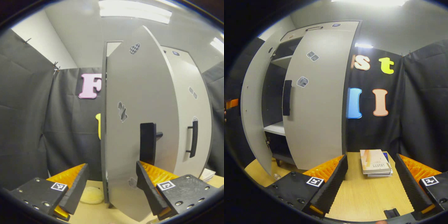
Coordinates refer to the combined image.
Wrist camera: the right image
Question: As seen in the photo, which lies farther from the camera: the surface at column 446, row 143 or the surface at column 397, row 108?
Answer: the surface at column 397, row 108

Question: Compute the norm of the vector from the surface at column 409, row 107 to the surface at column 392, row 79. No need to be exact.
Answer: 419 mm

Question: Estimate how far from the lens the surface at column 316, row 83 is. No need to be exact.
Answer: 353 mm

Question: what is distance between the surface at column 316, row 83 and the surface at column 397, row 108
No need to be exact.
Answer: 929 mm

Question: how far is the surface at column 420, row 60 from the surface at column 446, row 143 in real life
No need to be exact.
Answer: 927 mm

